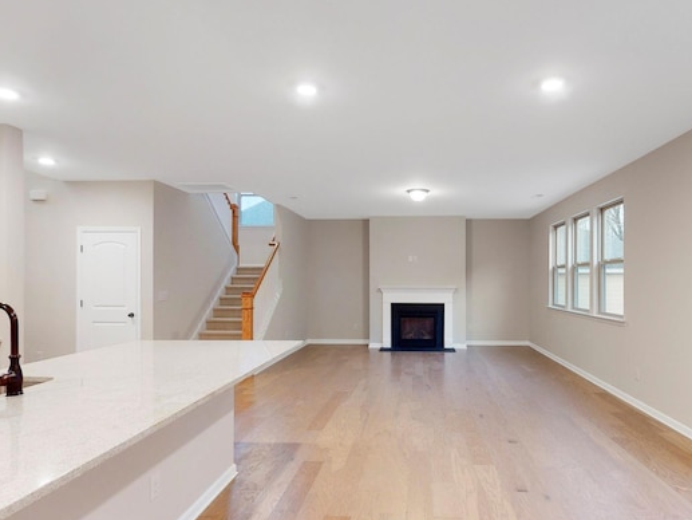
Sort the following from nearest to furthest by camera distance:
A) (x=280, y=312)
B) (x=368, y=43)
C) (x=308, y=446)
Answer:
1. (x=368, y=43)
2. (x=308, y=446)
3. (x=280, y=312)

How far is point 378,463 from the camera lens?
354 centimetres

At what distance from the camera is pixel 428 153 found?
4896mm

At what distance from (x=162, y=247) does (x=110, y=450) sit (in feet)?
17.8

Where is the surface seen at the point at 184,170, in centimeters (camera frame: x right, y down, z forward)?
(-189, -103, 573)

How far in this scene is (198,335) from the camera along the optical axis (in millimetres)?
7470

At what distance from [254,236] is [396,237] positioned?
11.3ft

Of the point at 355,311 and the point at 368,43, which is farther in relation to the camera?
the point at 355,311

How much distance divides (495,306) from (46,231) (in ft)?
25.9

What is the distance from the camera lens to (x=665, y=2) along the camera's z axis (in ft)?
7.43

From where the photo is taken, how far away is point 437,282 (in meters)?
9.58

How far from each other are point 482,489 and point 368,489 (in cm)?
72

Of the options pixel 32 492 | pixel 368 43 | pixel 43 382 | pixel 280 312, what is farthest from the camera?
pixel 280 312

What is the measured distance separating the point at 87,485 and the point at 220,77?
94.0 inches

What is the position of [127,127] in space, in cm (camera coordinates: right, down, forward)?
(-184, -111, 415)

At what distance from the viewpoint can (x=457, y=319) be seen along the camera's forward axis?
9614mm

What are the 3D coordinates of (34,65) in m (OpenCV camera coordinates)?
(-1.86, -1.16, 2.93)

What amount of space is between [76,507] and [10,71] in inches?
105

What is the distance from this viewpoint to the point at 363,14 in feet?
7.78

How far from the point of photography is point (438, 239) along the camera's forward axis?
958cm

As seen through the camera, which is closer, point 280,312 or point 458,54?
point 458,54

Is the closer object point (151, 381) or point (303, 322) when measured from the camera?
point (151, 381)

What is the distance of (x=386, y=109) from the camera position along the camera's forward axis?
365 cm
